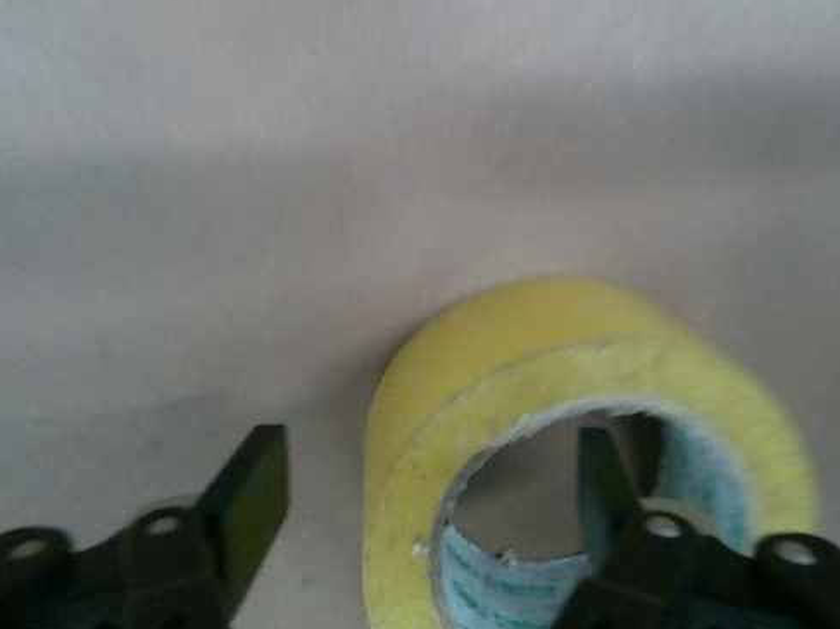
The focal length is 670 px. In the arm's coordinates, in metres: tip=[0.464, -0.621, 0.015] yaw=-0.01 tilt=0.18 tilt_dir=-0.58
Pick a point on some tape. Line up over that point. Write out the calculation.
Tape: pixel (530, 354)
Where the gripper would land: (430, 480)
Gap right in the image: about 0.020 m
Gap up in the image: about 0.039 m
Image right, in the arm's axes = (cos(yaw), sin(yaw)) = (cos(-0.01), sin(-0.01)) = (1.000, -0.010)
Image up, in the arm's axes = (-sin(yaw), cos(yaw)) = (0.010, 1.000)
Move = gap right * image right + gap up * image up = 0.020 * (1.000, -0.010) + 0.039 * (0.010, 1.000) = (0.020, 0.039) m
Goal = tip + move = (0.464, -0.621) + (0.020, 0.039) = (0.484, -0.582) m
Distance to move = sqrt(0.020^2 + 0.039^2) = 0.044 m
Lined up before moving (within 0.02 m)? 0.044 >= 0.02, so no
